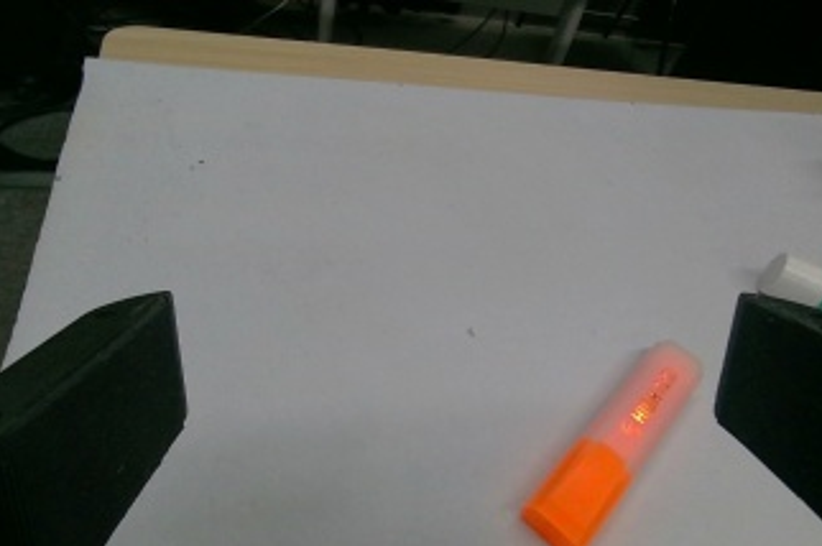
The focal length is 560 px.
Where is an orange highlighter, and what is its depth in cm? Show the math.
Position in the image: (570, 506)
Opposite edges: (590, 426), (640, 465)
Span in pixels = sqrt((640 - 590)^2 + (465 - 426)^2) = 63 px
Actual span: about 2.4 cm
Depth = focal length * actual span / span in pixels = 560 * 2.4 / 63 = 21.3 cm
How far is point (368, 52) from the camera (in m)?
0.445
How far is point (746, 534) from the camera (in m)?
0.216
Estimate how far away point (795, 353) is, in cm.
8.0
